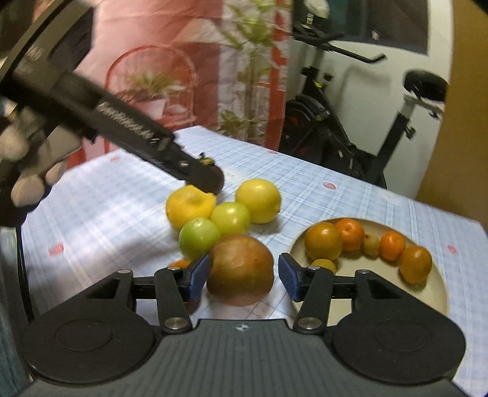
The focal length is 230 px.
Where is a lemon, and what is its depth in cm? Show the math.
Location: (261, 197)
Opposite edges: (246, 180), (274, 218)
Size in pixels = √((274 - 246)² + (218 - 180)²) = 47 px
Physical size ≈ 5.8 cm
Distance = focal length × physical size / size in pixels = 230 × 5.8 / 47 = 28.4 cm
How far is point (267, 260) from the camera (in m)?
0.138
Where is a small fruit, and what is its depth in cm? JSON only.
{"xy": [322, 237], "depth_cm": 21.6}
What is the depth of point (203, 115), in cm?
100.9
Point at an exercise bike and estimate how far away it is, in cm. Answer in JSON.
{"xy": [314, 135], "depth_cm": 116.4}
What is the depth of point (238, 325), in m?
0.056
